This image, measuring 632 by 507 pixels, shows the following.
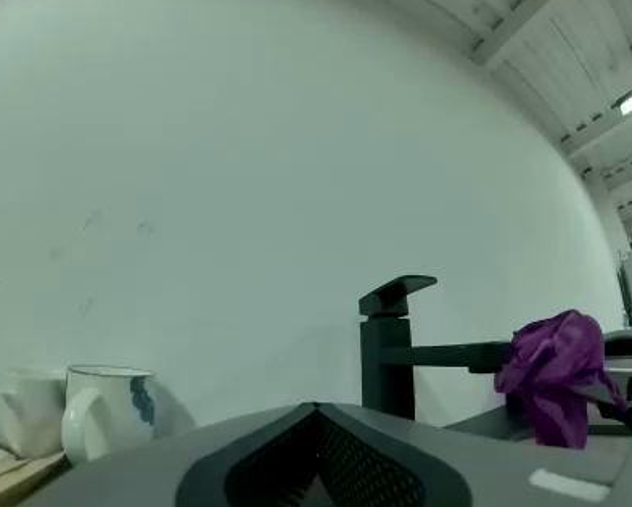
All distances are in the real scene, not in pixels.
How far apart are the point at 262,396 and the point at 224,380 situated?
45mm

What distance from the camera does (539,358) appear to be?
0.148m

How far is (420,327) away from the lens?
0.329 metres

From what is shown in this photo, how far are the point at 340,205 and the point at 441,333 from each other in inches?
9.92

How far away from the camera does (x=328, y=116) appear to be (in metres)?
0.432

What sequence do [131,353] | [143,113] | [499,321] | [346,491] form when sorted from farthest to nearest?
1. [499,321]
2. [143,113]
3. [131,353]
4. [346,491]

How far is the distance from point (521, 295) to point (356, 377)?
1.600 feet

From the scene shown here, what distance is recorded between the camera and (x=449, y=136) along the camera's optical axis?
23.30 inches

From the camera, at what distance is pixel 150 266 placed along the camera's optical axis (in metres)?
0.237

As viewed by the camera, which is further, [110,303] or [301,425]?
[110,303]

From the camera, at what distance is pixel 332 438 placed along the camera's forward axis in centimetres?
8.4

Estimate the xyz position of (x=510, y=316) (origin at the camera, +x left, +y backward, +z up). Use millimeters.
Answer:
(-417, -424, -122)

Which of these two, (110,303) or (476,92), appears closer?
(110,303)

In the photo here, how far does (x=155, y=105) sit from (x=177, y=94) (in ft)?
0.144

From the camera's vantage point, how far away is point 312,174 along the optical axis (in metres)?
0.362

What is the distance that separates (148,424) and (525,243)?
84.9 cm

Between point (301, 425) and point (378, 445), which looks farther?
point (301, 425)

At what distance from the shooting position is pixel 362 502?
0.057 m

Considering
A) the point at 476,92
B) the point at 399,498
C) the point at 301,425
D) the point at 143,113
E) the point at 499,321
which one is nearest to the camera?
the point at 399,498

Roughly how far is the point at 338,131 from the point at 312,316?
332mm

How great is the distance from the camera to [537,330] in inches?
6.35

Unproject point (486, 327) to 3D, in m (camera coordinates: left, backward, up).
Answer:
(-0.319, -0.383, -0.130)

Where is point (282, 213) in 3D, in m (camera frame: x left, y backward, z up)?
(0.044, -0.318, 0.053)
